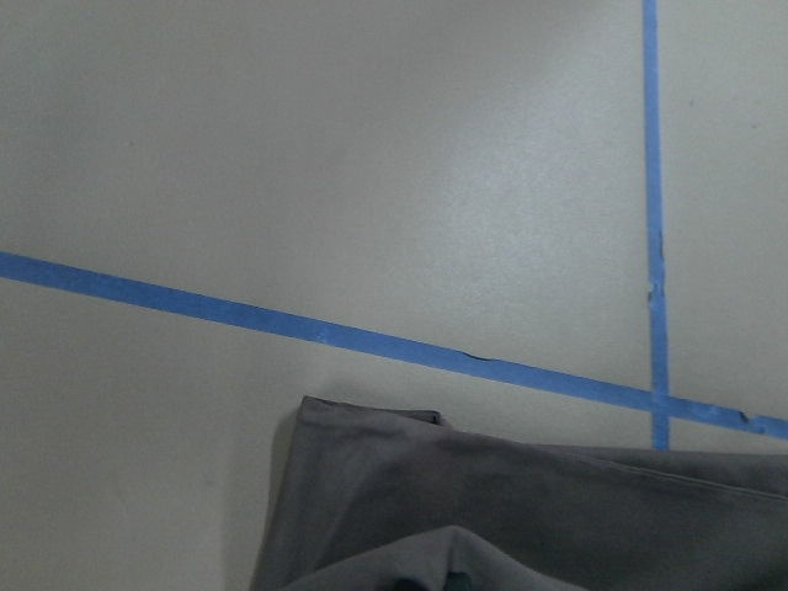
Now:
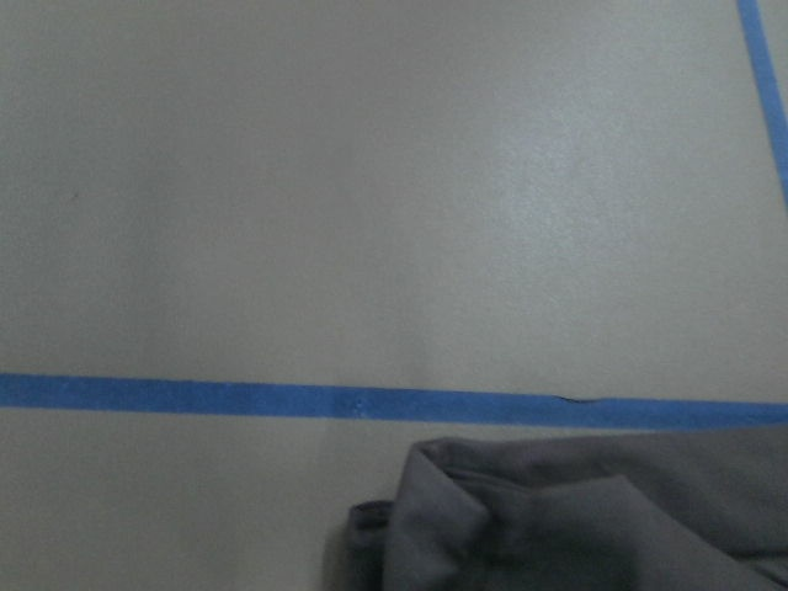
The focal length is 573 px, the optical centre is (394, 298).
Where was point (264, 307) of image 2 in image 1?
[263, 252]
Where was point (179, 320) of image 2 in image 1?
[198, 250]
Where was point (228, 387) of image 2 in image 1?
[229, 304]
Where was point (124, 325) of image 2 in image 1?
[157, 246]
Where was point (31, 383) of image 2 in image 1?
[81, 275]
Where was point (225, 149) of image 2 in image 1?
[251, 132]
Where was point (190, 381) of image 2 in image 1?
[201, 295]
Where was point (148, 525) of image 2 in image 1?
[156, 390]
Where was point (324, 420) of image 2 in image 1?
[295, 339]
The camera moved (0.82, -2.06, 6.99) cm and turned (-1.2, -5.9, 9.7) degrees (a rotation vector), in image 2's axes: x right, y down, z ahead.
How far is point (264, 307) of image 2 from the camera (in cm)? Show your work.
Same point in image 1: (263, 252)
Lens distortion: small
With the camera's turn undone = (263, 252) rotated by (1.2, 5.9, -9.7) degrees = (317, 258)
Shift in x = 317 − 264 = 53 px
Pixels from centre = 317 − 394 = -77 px
Depth = (focal length × move right − pixels from centre × move ahead) / shift = (573 × 0.82 − (-77) × 6.99) / 53 = (469.86 − (-538.23)) / 53 = 1008.09 / 53 = 19.0 cm
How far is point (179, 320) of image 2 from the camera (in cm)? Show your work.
Same point in image 1: (198, 250)
Lens distortion: small
With the camera's turn undone = (198, 250) rotated by (1.2, 5.9, -9.7) degrees = (255, 267)
Shift in x = 255 − 179 = 76 px
Pixels from centre = 255 − 394 = -139 px
Depth = (focal length × move right − pixels from centre × move ahead) / shift = (573 × 0.82 − (-139) × 6.99) / 76 = (469.86 − (-971.61)) / 76 = 1441.47 / 76 = 19.0 cm
